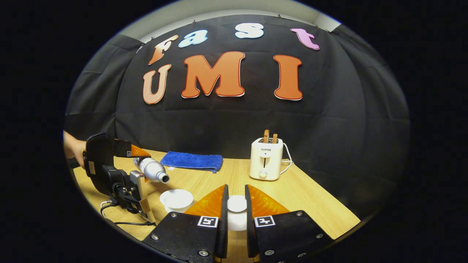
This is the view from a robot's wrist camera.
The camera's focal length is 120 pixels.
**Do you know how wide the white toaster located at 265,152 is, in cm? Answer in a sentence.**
For the white toaster located at 265,152, the width is 11.7 cm.

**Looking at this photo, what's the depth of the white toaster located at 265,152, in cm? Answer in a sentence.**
The white toaster located at 265,152 has a depth from the camera of 40.1 cm.

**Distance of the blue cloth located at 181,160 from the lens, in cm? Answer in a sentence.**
From where the picture was taken, the blue cloth located at 181,160 is about 59.2 cm away.

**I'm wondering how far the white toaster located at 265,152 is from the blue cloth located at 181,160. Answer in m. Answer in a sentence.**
The estimated distance from the white toaster located at 265,152 to the blue cloth located at 181,160 is 0.462 m.

